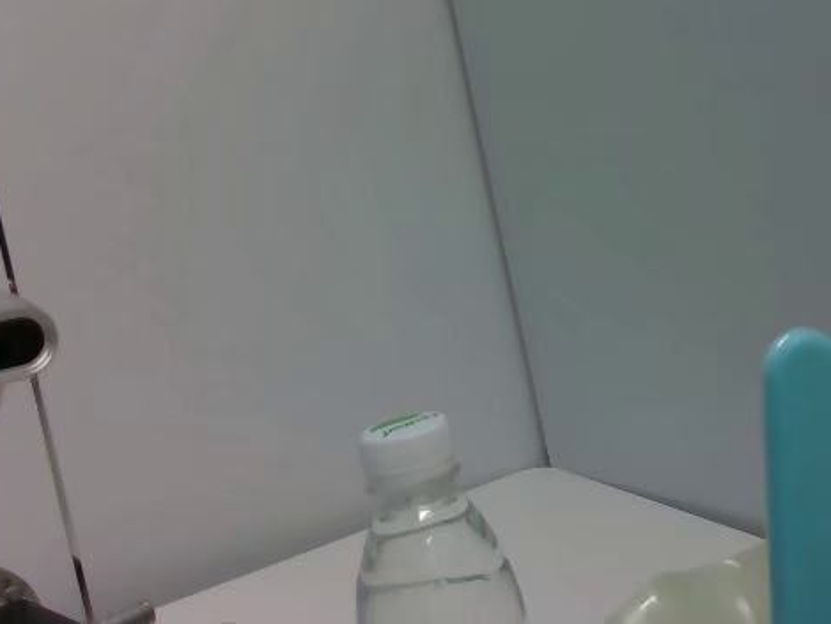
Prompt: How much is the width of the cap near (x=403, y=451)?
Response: 0.030 m.

